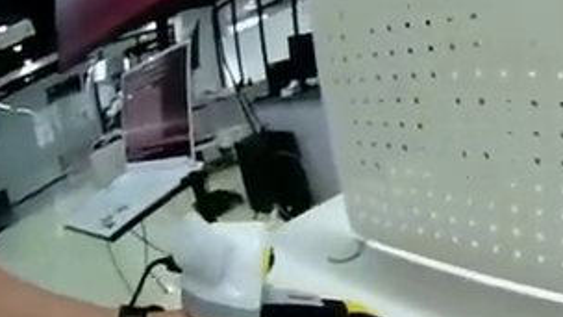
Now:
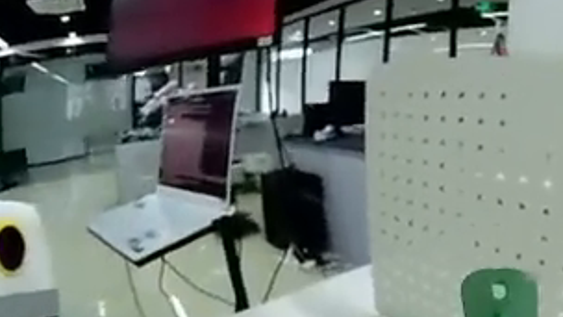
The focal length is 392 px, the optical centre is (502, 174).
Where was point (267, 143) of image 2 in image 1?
[237, 114]
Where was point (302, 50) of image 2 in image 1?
[258, 17]
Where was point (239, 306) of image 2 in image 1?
hidden
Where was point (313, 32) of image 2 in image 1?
out of view
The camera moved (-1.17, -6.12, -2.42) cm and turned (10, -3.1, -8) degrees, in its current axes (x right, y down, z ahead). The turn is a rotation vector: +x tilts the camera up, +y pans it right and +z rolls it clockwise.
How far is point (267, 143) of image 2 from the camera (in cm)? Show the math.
Same point in image 1: (237, 114)
Lens distortion: too large to triangulate
Depth ~ 449.5 cm
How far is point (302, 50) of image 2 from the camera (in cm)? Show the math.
Same point in image 1: (258, 17)
Lens distortion: too large to triangulate
Depth ~ 533.2 cm
